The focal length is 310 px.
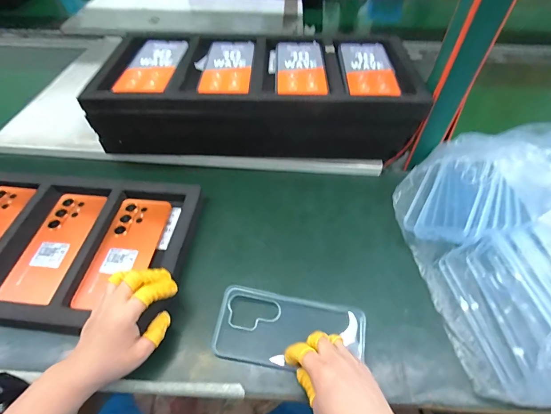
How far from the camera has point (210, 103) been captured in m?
0.424

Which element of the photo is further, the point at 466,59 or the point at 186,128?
the point at 186,128

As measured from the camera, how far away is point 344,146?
0.505m

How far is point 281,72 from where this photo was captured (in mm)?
487

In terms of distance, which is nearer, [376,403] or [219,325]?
[376,403]

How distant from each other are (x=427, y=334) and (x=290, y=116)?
1.101 ft

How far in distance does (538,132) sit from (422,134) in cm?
19.0

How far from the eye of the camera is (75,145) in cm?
55.0

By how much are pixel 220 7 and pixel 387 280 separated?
100.2cm

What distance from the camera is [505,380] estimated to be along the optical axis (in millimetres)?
328

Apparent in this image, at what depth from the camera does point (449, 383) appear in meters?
0.340

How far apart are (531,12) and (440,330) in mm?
2375

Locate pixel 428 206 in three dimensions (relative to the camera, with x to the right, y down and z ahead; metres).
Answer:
(0.224, 0.000, 0.460)

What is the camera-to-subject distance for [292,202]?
0.500 meters

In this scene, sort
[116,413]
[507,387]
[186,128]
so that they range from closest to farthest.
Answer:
[507,387]
[186,128]
[116,413]

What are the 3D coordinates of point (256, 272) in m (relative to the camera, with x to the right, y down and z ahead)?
(-0.026, 0.089, 0.427)

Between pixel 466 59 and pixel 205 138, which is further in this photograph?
pixel 205 138

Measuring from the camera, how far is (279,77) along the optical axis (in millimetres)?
476

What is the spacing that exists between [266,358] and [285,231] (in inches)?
6.94

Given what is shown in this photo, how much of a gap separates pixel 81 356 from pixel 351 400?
0.262 m

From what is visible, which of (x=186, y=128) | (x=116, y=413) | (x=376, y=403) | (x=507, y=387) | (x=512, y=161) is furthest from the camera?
(x=116, y=413)

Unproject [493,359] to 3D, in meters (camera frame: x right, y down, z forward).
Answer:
(0.244, 0.170, 0.350)

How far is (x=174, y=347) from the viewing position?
369 millimetres
